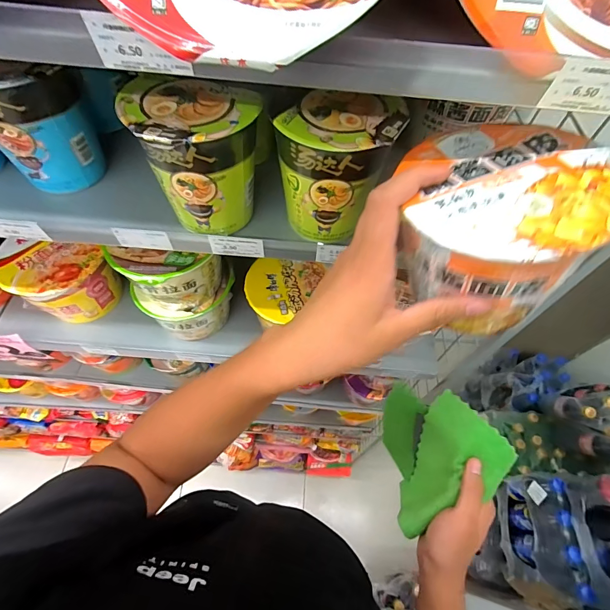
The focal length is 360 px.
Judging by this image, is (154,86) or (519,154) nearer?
(519,154)

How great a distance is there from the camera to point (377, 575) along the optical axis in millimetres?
1403

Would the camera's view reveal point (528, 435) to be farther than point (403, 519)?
Yes

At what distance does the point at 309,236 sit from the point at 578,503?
914 millimetres

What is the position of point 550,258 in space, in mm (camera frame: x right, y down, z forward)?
(127, -24, 184)

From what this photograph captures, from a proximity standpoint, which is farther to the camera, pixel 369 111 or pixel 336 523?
pixel 336 523

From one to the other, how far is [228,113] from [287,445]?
1161 mm

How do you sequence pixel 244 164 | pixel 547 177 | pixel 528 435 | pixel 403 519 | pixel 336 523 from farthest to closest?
pixel 336 523
pixel 528 435
pixel 403 519
pixel 244 164
pixel 547 177

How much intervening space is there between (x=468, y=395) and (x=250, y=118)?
155.4 centimetres

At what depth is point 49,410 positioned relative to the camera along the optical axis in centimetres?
109.2

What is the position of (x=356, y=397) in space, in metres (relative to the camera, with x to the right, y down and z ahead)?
(0.110, 0.200, 0.771)

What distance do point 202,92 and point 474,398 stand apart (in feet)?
5.116

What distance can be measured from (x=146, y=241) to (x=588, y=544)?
1.050 m

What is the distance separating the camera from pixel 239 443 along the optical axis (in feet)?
4.012

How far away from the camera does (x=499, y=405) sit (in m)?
1.334

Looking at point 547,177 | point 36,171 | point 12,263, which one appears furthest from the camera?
point 12,263

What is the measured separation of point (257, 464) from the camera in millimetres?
1394

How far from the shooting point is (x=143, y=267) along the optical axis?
15.97 inches

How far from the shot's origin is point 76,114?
12.95 inches

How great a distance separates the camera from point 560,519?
0.829 meters

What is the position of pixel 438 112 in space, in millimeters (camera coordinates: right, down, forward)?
(143, -207, 383)

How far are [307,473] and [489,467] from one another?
1.158 m

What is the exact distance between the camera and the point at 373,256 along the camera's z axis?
0.225 metres
